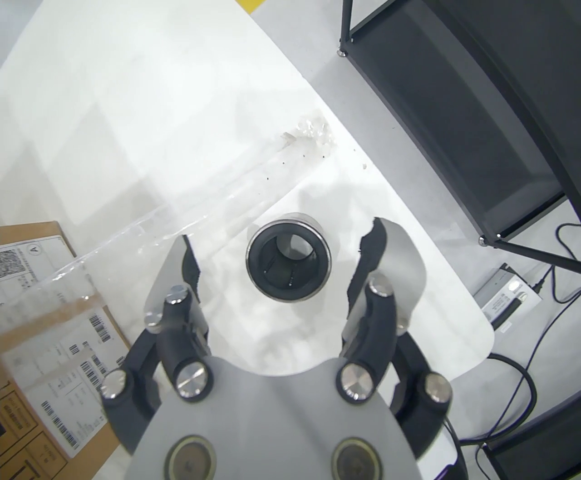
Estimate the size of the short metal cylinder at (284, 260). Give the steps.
Physical size ≈ 5.1 cm
Endpoints: (249, 275), (327, 244)
Size in pixels = √((327 - 249)² + (275 - 244)²) = 84 px
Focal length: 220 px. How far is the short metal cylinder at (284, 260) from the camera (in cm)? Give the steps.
Depth = focal length × physical size / size in pixels = 220 × 5.1 / 84 = 13.4 cm
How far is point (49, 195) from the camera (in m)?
0.236
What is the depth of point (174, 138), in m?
0.201
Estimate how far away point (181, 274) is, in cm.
9.5
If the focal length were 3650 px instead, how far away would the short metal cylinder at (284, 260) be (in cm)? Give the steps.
Depth = focal length × physical size / size in pixels = 3650 × 5.1 / 84 = 221.6 cm
